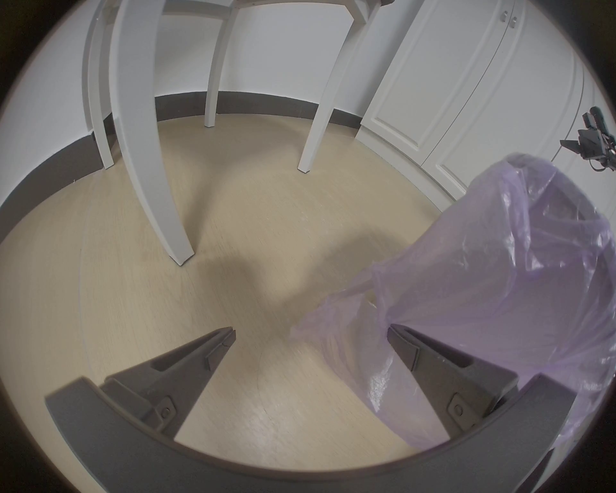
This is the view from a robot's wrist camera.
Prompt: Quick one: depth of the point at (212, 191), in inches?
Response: 10.4 in from the camera.

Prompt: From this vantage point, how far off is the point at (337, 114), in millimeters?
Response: 831 mm from the camera.

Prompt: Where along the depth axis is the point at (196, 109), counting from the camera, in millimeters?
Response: The camera is 433 mm from the point at (196, 109).

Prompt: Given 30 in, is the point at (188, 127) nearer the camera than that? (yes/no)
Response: yes

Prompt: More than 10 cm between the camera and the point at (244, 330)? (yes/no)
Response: yes

